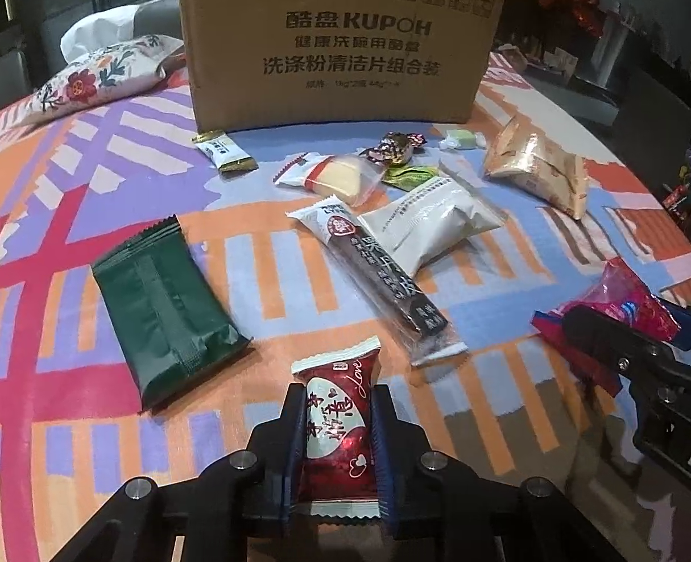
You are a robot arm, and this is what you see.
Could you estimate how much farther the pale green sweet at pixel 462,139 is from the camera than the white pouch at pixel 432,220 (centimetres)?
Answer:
9.4 cm
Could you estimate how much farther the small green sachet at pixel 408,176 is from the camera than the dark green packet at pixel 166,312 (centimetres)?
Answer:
7.2 cm
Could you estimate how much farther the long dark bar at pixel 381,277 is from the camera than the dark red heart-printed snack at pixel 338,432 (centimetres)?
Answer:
5.0 cm
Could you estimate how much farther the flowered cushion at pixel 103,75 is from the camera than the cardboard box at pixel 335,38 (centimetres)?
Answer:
7.1 cm
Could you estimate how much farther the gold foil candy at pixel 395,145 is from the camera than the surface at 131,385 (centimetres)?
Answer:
9.3 cm
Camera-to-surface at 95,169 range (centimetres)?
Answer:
21.6 cm
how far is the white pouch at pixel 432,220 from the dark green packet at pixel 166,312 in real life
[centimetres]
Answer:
12.5 cm
